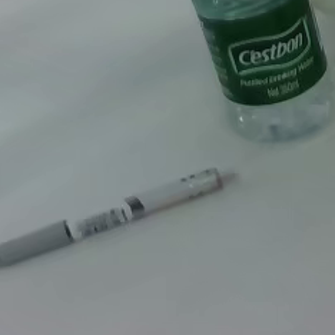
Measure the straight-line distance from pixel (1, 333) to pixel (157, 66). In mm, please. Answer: 232
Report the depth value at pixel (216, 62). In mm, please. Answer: 456
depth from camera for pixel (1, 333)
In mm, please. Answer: 426
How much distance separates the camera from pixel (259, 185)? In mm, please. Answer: 453
